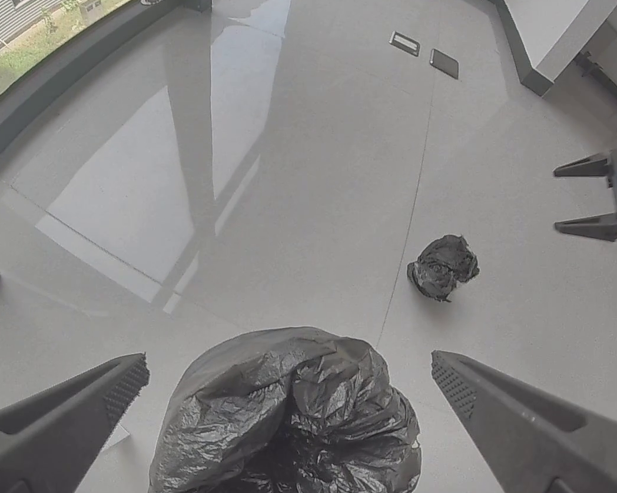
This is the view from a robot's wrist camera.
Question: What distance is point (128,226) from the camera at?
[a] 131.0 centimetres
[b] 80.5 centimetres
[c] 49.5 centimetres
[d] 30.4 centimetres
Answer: c

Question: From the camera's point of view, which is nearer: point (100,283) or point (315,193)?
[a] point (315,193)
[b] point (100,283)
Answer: b

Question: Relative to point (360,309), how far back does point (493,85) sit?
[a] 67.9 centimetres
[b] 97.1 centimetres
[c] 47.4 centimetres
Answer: c

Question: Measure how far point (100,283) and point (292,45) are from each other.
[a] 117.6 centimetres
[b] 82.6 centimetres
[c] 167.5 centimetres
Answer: b

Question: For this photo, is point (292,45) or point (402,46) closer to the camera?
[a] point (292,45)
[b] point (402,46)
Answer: a

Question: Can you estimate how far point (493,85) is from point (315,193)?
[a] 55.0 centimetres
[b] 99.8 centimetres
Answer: b

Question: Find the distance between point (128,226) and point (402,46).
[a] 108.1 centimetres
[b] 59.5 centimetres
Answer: a

